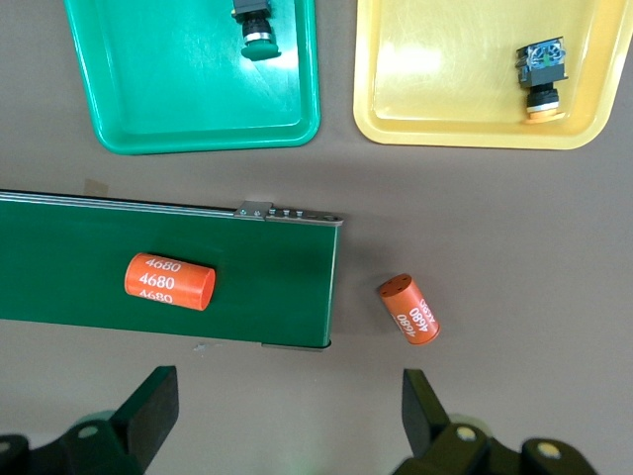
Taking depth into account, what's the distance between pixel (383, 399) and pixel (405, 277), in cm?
approximately 20.2 cm
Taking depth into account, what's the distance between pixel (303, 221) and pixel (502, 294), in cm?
approximately 28.6 cm
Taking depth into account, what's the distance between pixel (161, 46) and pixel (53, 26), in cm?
approximately 11.9 cm
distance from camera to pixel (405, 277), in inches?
approximately 18.9 in
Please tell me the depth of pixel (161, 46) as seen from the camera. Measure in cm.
approximately 41.5 cm
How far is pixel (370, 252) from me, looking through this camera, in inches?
approximately 19.0 in
